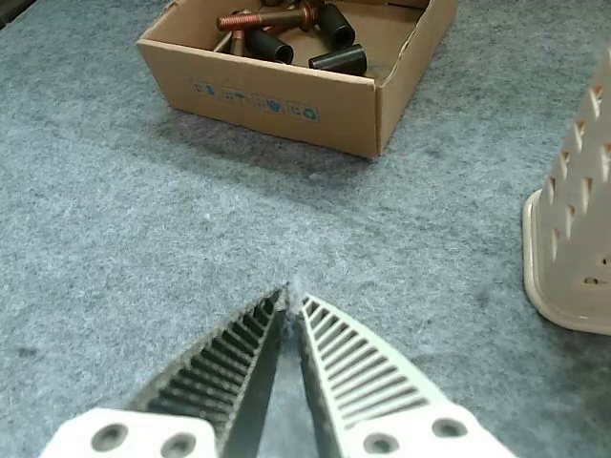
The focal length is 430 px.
What depth does the camera see the surface at (476, 109) at, in mm?
252 millimeters.

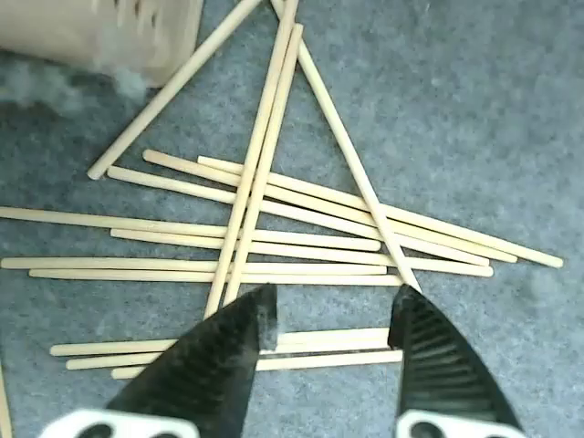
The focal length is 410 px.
What depth does the camera see the surface at (507, 313) at, in mm?
222 millimeters.

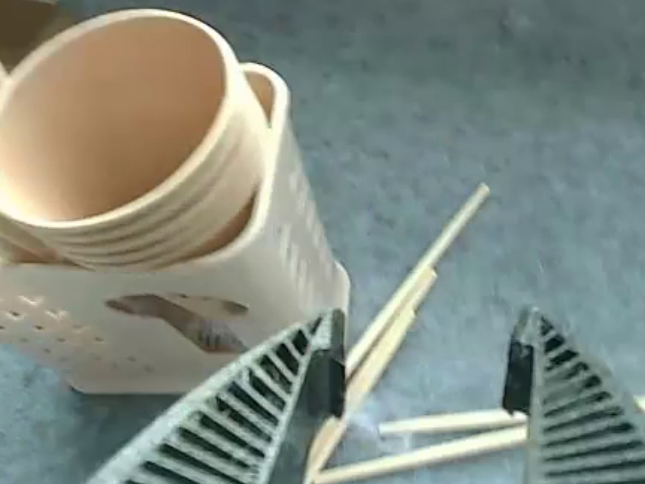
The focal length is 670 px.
What depth does the camera see the surface at (26, 57) at, in mm?
478 millimeters.

